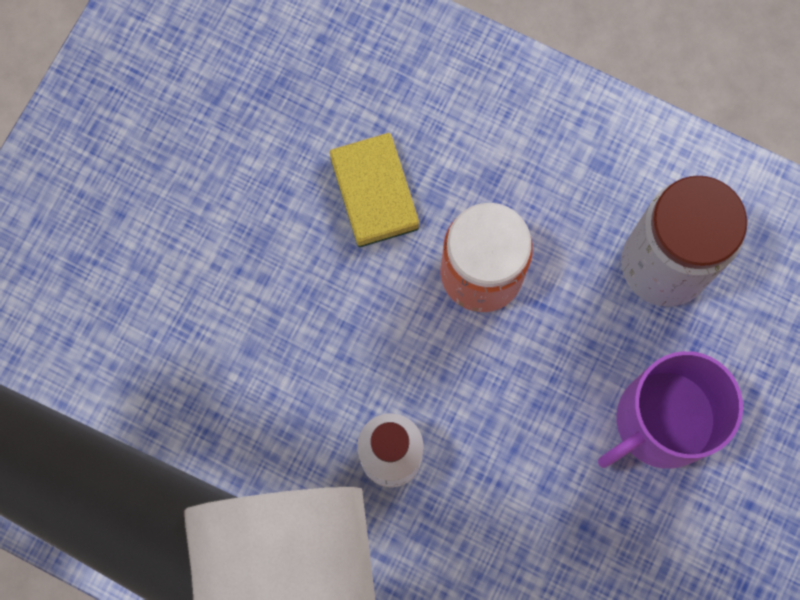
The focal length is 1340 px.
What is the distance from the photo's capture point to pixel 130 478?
522 mm

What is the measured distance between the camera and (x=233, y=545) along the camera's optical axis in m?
0.461

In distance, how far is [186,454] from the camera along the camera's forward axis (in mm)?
1149

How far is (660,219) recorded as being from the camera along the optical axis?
1.040m

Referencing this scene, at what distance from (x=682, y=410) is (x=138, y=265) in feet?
1.610

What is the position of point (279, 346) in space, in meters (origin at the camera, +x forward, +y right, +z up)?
(1.169, -0.105, -0.041)

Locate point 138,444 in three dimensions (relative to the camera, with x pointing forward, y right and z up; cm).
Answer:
(115.1, -22.4, -12.4)

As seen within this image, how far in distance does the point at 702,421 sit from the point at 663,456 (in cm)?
9.0

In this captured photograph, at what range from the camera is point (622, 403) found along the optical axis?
113.0cm

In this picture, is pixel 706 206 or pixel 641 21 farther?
pixel 641 21

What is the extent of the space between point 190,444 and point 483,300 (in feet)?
0.919

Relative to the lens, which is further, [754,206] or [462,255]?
[754,206]

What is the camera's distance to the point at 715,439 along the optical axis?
3.653 feet

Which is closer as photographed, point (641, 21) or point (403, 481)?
point (403, 481)

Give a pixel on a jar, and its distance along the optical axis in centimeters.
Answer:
(485, 257), 107.5 centimeters

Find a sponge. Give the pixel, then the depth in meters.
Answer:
(374, 190), 1.173 meters

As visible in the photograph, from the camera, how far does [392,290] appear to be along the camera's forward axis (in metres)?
1.179

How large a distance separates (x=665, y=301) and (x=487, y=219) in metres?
0.184

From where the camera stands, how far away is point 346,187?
1.173 metres
